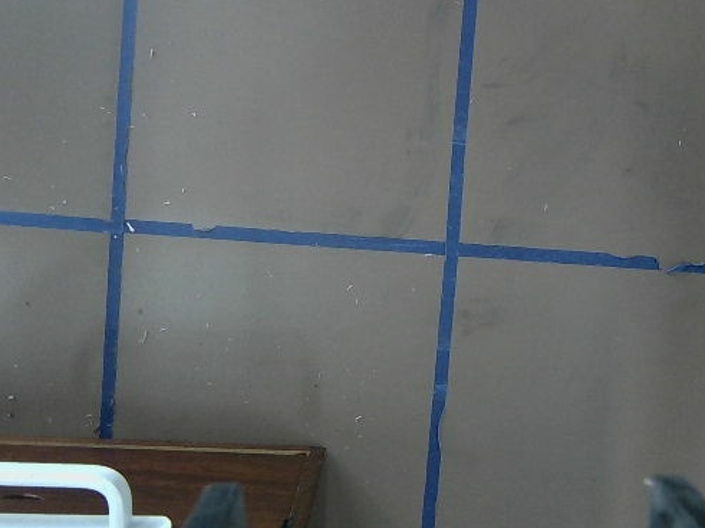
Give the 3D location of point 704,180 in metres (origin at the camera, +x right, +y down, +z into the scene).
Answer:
(0.258, -0.062, 0.474)

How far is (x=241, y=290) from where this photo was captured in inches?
19.48

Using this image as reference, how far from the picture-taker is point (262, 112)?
485 mm

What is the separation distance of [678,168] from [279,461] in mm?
359

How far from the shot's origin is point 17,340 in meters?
0.505

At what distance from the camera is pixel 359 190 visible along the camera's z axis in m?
0.486

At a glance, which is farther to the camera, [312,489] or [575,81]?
[575,81]

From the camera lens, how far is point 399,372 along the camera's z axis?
494mm

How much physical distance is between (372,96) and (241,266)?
6.12 inches

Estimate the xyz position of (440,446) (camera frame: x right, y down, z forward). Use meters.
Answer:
(0.065, 0.137, 0.497)

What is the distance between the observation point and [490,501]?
1.634 feet

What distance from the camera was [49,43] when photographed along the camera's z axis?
19.21 inches

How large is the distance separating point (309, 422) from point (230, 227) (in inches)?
6.13

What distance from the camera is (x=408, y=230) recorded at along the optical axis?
0.486 m

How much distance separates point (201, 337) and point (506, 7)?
326 mm

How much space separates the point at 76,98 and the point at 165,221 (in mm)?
108

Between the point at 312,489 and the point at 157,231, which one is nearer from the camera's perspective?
the point at 312,489

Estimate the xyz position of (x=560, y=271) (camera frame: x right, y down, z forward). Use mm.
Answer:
(153, 6, 483)

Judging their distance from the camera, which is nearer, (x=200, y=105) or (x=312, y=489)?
(x=312, y=489)

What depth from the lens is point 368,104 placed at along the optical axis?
0.481m

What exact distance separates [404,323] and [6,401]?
0.299 meters
